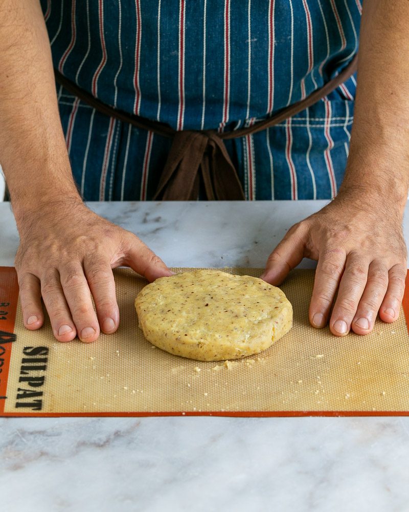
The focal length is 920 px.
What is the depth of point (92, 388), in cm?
87.5
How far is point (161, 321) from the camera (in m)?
0.908
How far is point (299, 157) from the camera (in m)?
1.235
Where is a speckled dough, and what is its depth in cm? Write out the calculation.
Position in the image: (213, 315)
Edge pixels: (136, 311), (291, 317)
Apparent size = sqrt((291 - 136)**2 + (317 - 311)**2) = 155 px
Physical size ~ 15.5 cm
Distance = focal length * physical size / apparent size = 920 * 15.5 / 155 = 92.0 cm
